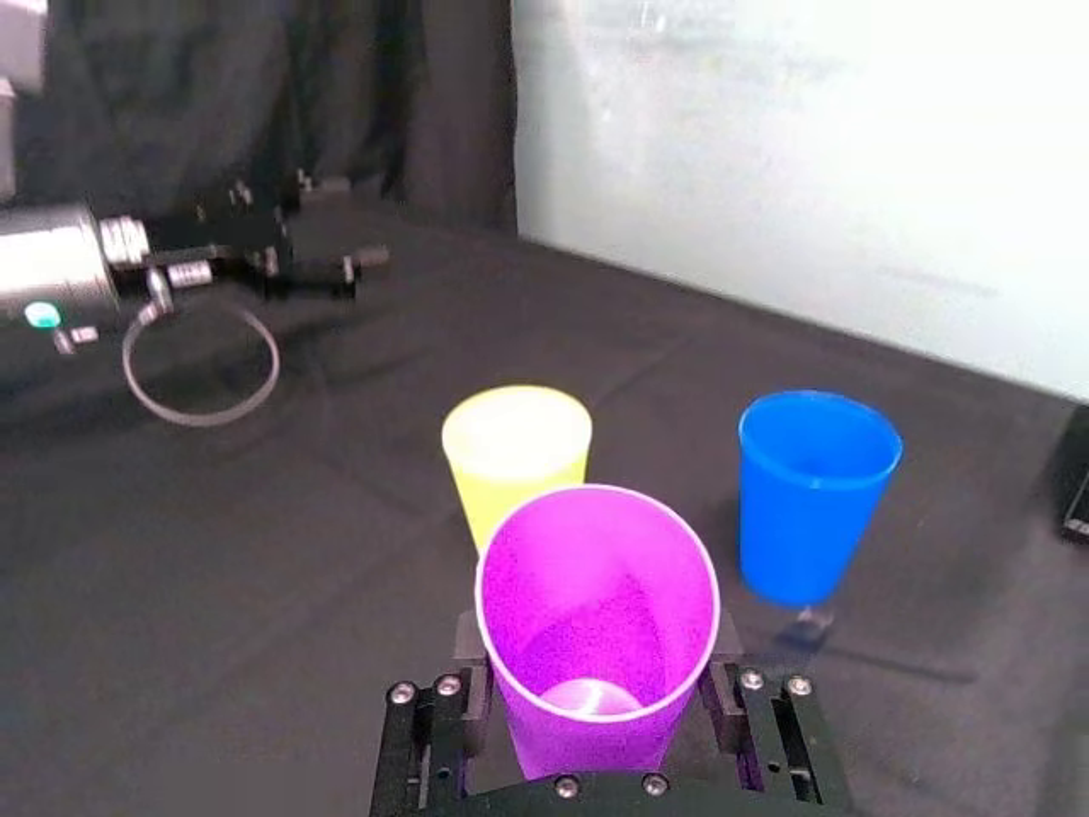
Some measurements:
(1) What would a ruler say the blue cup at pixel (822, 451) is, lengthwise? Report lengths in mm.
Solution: 96 mm
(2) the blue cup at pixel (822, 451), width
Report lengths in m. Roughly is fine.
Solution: 0.05 m
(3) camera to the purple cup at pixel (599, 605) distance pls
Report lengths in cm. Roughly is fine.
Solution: 19 cm
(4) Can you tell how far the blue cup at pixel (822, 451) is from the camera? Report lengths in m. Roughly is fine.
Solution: 0.31 m
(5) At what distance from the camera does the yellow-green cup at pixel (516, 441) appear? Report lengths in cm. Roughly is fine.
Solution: 32 cm
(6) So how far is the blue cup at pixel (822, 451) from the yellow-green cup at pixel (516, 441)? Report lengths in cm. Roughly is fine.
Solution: 14 cm
